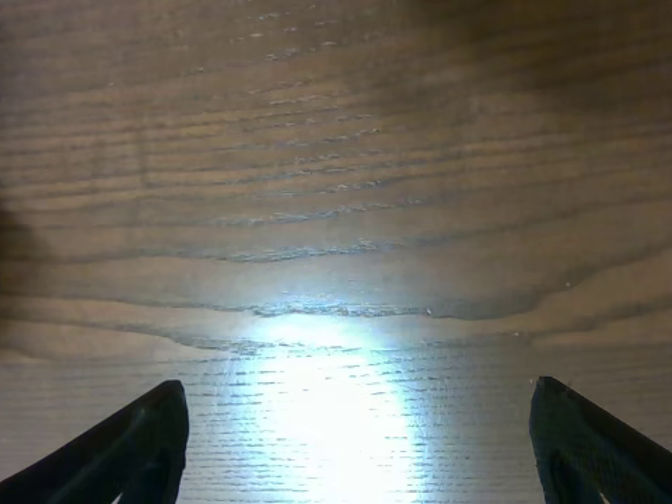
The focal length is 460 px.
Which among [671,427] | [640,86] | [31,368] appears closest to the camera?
[640,86]

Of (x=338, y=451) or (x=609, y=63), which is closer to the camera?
(x=609, y=63)

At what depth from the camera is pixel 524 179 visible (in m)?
0.181

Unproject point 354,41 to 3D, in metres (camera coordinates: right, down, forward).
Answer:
(0.008, -0.084, 0.180)

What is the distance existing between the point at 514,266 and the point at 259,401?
136 millimetres

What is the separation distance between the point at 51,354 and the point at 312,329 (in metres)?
0.139

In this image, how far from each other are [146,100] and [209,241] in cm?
6.7

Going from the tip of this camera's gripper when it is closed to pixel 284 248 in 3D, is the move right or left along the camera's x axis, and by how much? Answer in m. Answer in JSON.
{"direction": "left", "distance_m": 0.027}

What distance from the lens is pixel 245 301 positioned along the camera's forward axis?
0.213 m

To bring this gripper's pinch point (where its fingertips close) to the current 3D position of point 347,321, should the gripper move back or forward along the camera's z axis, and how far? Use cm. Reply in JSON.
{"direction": "forward", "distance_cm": 11.2}

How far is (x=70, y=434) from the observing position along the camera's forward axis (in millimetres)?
247

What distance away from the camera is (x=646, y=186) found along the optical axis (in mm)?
174

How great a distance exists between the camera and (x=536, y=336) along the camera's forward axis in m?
0.195

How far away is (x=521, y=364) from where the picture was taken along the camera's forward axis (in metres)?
0.199

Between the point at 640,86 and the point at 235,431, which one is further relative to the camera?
the point at 235,431

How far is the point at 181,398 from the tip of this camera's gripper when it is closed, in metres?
0.036

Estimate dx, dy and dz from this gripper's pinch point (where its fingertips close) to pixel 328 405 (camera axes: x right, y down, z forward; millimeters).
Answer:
(-8, 39, 124)

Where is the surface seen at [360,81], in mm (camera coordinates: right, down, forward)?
(10, -69, 183)

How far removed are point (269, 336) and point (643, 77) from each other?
0.619 ft

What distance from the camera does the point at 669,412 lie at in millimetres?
193

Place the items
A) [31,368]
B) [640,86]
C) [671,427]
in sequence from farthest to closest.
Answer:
[31,368]
[671,427]
[640,86]

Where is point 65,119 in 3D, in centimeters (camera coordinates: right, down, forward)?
(-12.1, -5.9, 20.7)

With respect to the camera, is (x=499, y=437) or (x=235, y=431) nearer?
(x=499, y=437)

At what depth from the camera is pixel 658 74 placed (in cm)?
16.5

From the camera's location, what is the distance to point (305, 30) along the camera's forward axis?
0.182 metres

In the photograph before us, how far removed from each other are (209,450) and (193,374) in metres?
0.043

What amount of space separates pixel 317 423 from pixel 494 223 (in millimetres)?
127
